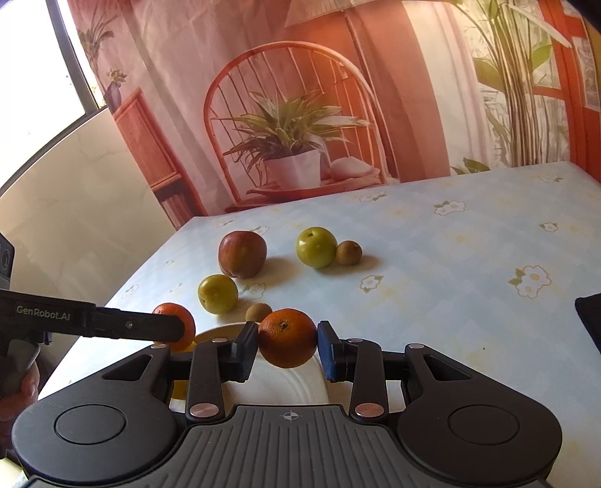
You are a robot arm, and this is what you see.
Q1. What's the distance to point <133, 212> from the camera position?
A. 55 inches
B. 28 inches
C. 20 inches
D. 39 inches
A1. D

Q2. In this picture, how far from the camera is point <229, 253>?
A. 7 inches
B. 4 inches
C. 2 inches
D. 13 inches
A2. D

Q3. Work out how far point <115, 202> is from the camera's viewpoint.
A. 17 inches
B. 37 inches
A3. B

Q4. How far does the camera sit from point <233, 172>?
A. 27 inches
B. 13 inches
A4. A

